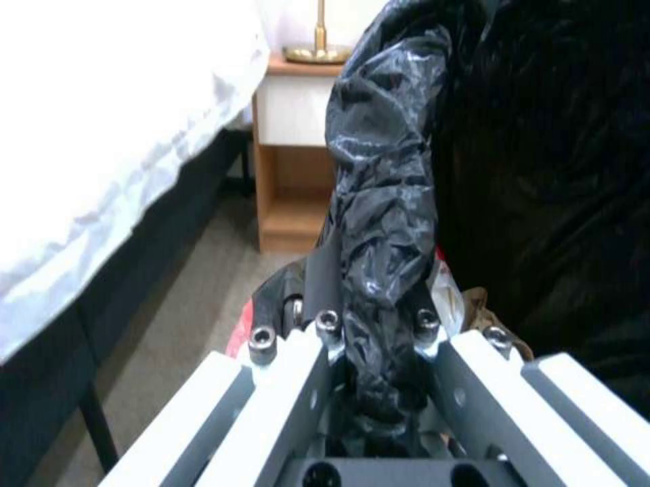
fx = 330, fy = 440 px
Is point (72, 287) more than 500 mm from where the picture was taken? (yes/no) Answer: no
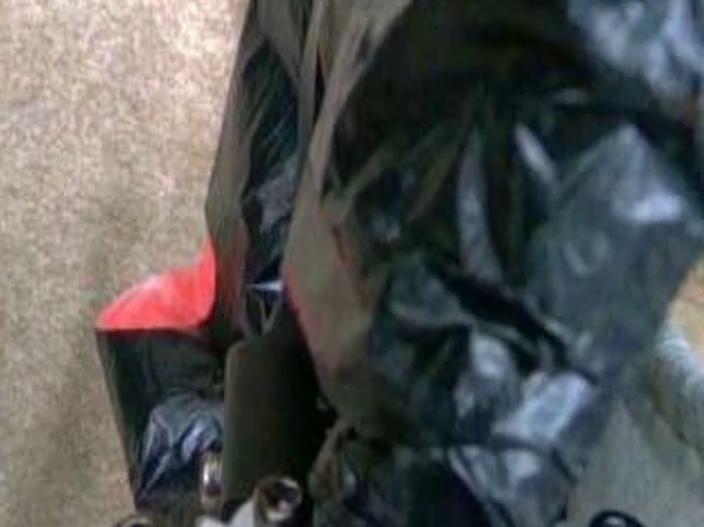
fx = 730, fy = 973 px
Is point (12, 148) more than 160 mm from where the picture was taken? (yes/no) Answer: yes
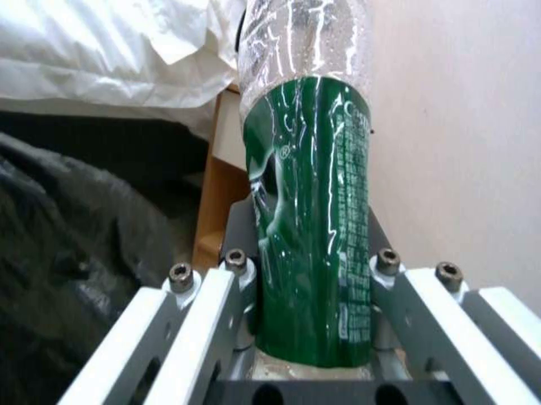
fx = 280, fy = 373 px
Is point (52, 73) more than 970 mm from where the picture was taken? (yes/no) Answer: no
